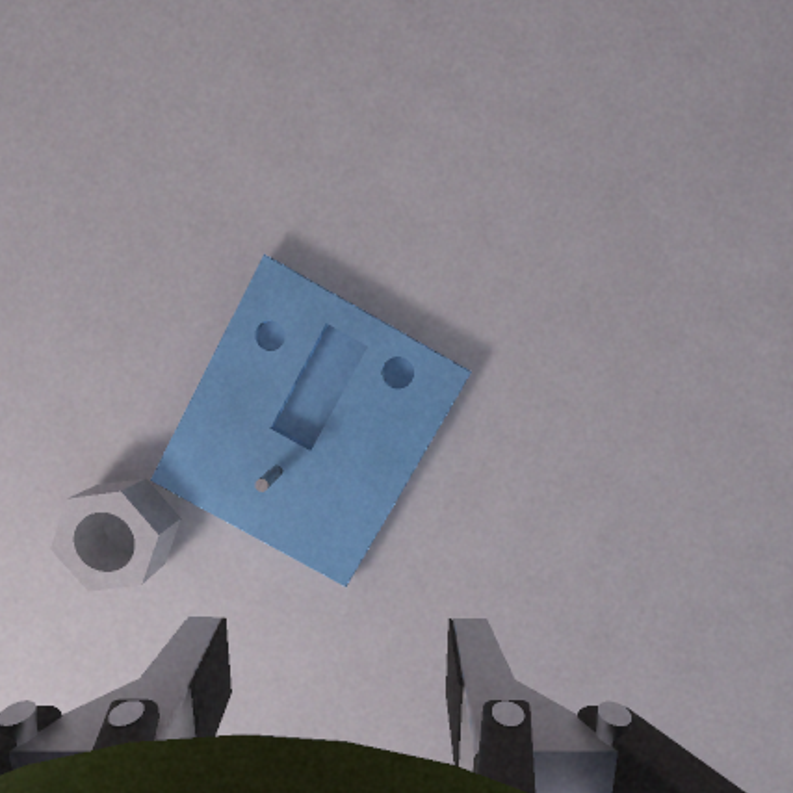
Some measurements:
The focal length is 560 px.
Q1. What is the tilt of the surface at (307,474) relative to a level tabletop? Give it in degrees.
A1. 0°

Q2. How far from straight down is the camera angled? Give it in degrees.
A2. 7°

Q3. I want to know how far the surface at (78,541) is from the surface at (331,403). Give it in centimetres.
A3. 11cm

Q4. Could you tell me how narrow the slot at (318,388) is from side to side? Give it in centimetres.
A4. 2cm

